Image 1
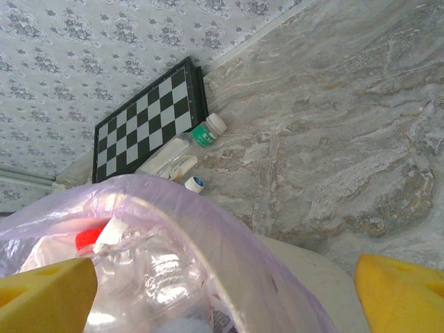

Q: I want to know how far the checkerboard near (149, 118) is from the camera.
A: 61.7 cm.
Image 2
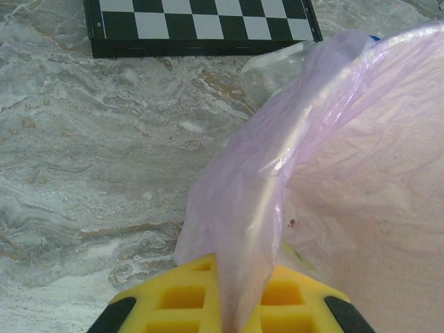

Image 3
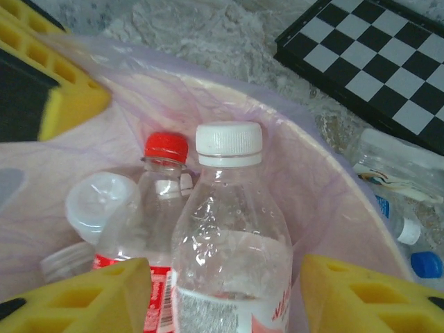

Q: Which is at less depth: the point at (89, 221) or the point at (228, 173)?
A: The point at (228, 173).
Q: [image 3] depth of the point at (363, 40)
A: 42.5 cm.
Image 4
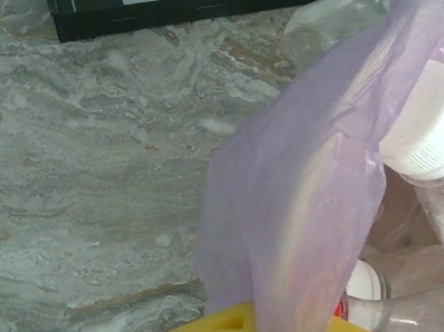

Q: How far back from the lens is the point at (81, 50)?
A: 40.8 cm.
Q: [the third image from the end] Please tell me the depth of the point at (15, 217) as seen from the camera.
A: 30.4 cm.
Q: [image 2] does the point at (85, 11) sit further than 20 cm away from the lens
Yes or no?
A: Yes.
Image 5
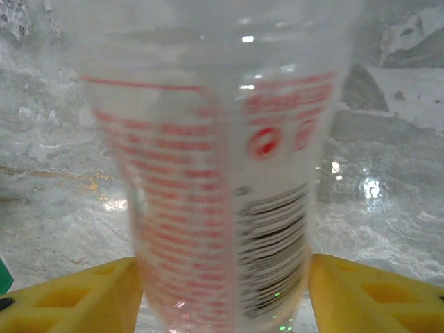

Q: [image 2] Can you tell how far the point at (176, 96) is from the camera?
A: 39.4 cm.
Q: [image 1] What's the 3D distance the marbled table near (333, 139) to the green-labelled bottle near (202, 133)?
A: 22.3 cm.
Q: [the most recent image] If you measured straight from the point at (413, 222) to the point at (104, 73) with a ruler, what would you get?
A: 13.8 cm.
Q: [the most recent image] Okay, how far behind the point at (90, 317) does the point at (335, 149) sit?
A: 4.2 cm.
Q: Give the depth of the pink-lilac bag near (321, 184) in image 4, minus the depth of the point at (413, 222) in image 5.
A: -3.7 cm.
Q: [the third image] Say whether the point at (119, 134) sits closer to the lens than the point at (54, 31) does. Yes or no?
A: No.
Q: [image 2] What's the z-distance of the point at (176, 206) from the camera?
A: 36.1 cm.
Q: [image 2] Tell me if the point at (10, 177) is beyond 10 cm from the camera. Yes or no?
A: Yes.
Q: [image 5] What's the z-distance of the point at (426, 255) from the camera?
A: 12.0 cm.
